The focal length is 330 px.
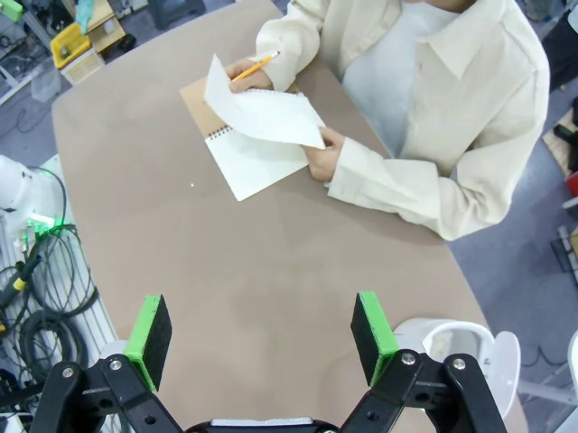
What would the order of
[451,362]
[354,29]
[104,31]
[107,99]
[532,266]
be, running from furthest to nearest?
[104,31]
[532,266]
[107,99]
[354,29]
[451,362]

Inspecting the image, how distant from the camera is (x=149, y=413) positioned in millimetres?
70

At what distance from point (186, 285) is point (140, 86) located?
1.439 feet

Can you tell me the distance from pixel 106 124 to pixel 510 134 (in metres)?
0.742

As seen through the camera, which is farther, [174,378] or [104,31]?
[104,31]

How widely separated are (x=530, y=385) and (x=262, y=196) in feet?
3.603

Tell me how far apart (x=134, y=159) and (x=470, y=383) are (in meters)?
0.637

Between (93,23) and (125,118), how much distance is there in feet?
4.569

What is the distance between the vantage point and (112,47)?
5.416ft

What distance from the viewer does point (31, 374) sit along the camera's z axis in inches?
22.81

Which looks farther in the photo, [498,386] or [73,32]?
[73,32]

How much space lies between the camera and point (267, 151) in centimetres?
58.0

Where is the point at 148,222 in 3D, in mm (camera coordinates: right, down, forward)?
(-253, -2, 552)

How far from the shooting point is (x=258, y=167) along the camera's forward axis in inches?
22.55

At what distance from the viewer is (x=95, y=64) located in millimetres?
1569

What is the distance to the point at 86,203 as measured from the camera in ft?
1.836

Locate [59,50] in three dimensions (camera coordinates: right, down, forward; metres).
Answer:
(-1.451, -1.093, 1.481)

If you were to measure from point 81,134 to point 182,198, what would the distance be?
302mm

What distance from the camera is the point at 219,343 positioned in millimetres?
507

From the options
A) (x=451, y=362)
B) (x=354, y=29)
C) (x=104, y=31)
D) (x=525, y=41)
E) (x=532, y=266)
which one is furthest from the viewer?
(x=104, y=31)

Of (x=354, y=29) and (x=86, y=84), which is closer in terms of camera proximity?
(x=354, y=29)

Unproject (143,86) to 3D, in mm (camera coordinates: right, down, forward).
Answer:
(-317, -297, 617)

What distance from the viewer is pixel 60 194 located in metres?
0.689
